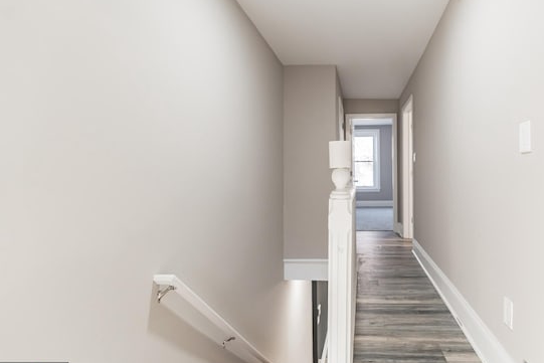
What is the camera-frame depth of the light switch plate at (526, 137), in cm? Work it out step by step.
Edge pixels: (524, 121), (525, 153)
Physical size across the view: about 13.9 cm
Apparent size = sqrt((525 - 524)^2 + (153 - 121)^2) = 32 px
Focal length: about 320 px
Depth = focal length * physical size / apparent size = 320 * 13.9 / 32 = 139.0 cm
